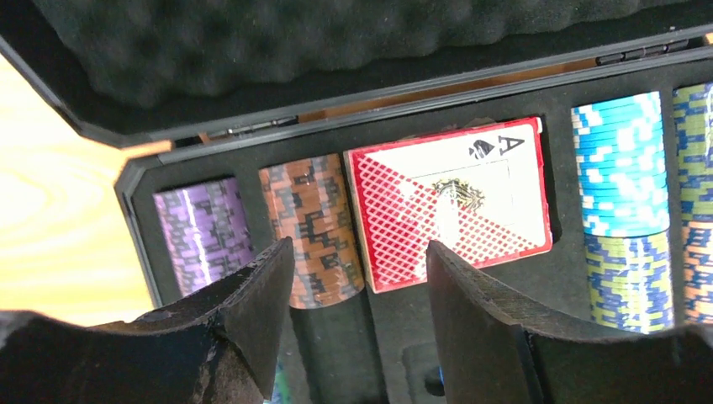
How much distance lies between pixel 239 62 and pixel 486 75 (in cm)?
11.2

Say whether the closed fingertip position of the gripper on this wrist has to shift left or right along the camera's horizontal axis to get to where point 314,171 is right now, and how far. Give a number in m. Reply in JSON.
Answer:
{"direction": "left", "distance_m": 0.020}

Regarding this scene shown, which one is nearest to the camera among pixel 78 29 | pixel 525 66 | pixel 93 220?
pixel 78 29

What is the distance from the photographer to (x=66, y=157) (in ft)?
0.72

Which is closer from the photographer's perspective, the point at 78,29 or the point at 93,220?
the point at 78,29

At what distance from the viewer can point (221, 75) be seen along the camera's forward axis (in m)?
0.16

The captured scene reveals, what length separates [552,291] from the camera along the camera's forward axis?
18.9cm

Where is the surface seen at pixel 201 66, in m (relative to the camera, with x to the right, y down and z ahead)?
(-0.071, -0.061, 0.159)

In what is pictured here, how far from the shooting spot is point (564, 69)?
171mm

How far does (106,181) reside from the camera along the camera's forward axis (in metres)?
0.22

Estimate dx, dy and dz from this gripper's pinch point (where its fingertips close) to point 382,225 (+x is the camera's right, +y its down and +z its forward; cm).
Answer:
(1.1, -0.8, 1.9)

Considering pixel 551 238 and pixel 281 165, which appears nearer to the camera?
pixel 281 165

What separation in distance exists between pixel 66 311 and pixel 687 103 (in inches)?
14.77

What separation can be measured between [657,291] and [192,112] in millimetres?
235

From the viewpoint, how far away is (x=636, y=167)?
0.537 ft

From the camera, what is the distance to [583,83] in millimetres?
173

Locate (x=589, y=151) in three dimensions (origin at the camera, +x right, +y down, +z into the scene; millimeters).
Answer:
(108, -26, 172)

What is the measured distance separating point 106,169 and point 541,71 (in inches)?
9.92

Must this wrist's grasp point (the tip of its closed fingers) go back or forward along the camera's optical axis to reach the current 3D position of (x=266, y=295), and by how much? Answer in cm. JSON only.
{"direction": "back", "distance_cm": 4.8}

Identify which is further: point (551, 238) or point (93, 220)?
point (93, 220)

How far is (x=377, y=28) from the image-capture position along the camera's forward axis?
0.16 metres

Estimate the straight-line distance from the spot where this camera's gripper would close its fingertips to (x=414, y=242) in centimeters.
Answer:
3.4

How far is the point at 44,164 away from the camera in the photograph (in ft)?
0.72

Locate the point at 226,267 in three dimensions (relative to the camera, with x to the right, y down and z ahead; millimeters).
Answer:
(-63, 29, 168)

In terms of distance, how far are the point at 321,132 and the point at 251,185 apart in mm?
42

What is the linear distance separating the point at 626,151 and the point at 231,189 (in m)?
0.18

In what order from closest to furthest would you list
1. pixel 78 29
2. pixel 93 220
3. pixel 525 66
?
1. pixel 78 29
2. pixel 525 66
3. pixel 93 220
